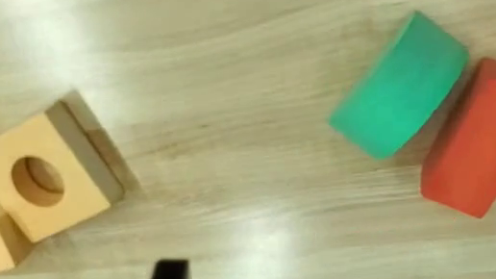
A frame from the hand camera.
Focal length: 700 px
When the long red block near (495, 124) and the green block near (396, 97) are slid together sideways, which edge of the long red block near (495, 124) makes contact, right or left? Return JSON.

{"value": "left"}

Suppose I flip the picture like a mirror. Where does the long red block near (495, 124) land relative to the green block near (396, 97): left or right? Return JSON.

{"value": "left"}

